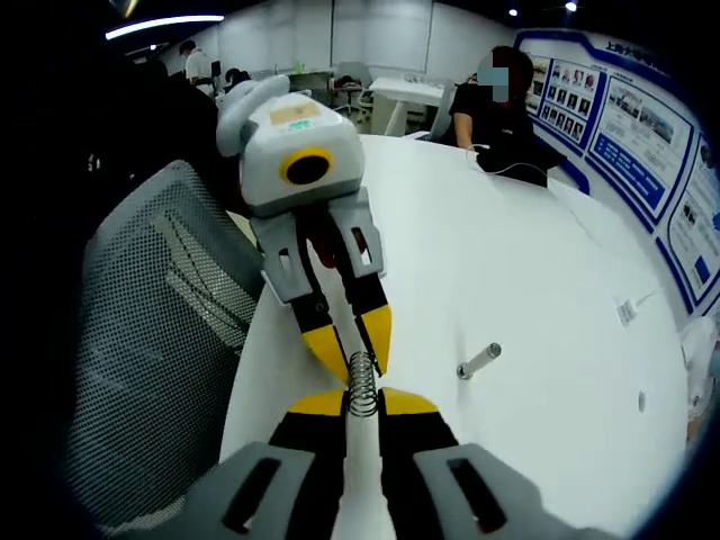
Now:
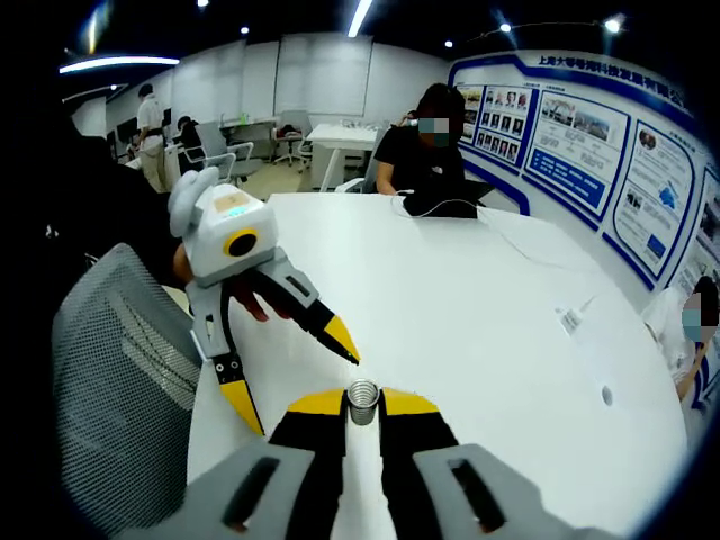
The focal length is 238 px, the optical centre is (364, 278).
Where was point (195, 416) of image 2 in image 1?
[243, 361]
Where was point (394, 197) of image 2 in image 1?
[467, 151]
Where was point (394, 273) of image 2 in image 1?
[469, 226]
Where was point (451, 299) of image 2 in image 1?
[523, 263]
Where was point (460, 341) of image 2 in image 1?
[530, 307]
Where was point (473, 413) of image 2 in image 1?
[533, 385]
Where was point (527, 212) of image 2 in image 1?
[588, 195]
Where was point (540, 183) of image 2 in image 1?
[602, 170]
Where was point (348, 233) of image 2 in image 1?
[421, 179]
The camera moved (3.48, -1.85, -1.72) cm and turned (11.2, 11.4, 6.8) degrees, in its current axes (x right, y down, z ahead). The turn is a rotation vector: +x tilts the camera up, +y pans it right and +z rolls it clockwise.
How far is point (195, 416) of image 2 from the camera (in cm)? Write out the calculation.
Same point in image 1: (243, 361)
Lens distortion: too large to triangulate
Depth by eye ≈ 16.8 cm
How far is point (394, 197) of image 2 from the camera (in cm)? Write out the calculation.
Same point in image 1: (467, 151)
Lens distortion: too large to triangulate
Depth by eye ≈ 66.0 cm
